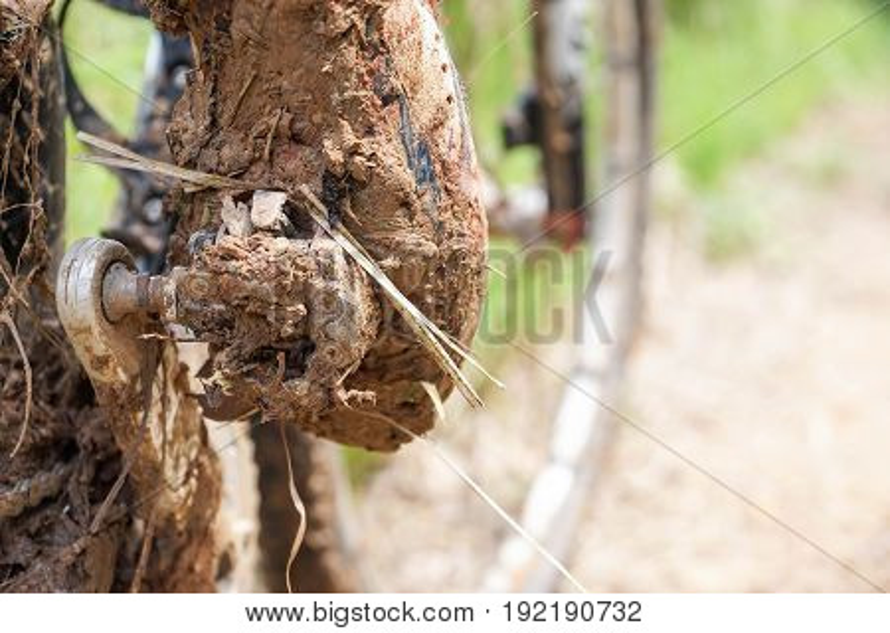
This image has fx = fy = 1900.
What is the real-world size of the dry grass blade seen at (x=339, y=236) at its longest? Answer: Around 17.0 cm, longest side.
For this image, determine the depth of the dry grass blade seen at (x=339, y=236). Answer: It's about 63.2 cm away.
